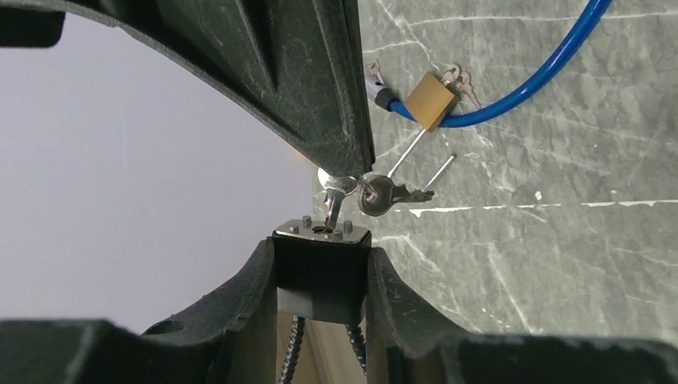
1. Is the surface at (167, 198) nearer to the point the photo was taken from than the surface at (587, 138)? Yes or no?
No
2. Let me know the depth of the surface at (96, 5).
12.1cm
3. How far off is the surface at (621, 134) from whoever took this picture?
28.5cm
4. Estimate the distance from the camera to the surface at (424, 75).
46.9cm
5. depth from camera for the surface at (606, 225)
29.5cm
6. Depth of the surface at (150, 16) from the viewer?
12.4cm
